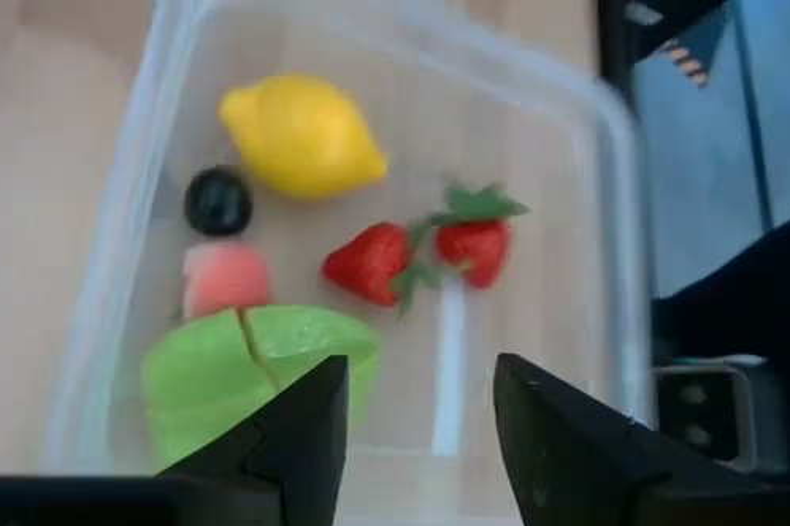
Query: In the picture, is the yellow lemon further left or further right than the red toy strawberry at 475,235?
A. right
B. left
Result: B
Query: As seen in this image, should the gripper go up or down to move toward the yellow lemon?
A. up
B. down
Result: A
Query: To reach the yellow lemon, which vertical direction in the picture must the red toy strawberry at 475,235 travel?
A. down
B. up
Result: B
